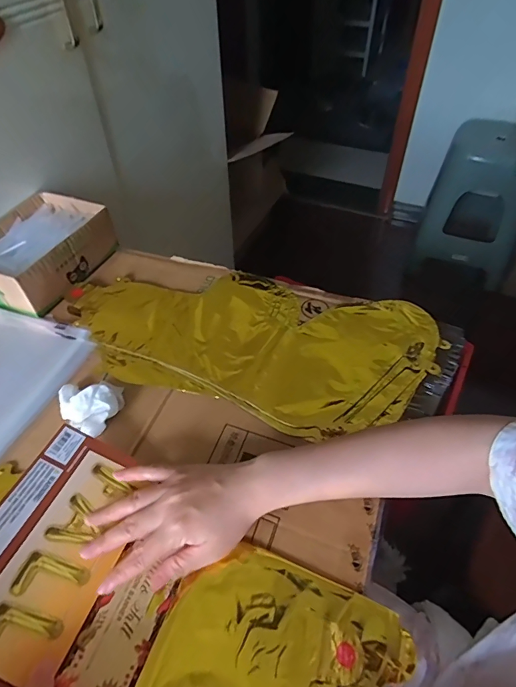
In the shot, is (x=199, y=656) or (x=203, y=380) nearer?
(x=199, y=656)

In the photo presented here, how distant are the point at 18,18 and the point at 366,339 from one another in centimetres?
63.9

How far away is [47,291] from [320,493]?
1.428 feet

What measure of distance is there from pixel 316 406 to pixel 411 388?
0.389ft

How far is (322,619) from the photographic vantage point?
1.122ft

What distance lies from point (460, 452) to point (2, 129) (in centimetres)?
72.5

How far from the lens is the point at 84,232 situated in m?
0.606

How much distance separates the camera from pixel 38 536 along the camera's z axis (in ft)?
1.155

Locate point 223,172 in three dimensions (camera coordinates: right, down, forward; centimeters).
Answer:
(-10.8, -52.8, 131.7)

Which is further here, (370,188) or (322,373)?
(370,188)

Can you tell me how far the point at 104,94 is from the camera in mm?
753

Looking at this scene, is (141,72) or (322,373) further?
(141,72)

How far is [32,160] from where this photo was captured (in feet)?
2.197

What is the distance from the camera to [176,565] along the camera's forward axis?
1.121 feet

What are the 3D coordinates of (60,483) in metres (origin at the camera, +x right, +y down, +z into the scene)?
(-0.177, 0.126, 0.383)

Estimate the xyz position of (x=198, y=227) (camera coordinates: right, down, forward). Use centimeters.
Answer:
(-20.6, -40.2, 148.2)

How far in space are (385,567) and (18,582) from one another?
38.58 inches

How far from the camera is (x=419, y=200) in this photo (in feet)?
7.598

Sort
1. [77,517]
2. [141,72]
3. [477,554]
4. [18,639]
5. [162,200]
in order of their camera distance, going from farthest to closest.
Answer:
[162,200] > [141,72] > [477,554] > [77,517] > [18,639]

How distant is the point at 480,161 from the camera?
1810mm

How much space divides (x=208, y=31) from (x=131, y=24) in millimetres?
212

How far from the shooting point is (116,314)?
571 millimetres

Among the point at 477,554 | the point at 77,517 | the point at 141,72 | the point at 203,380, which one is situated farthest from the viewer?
the point at 141,72
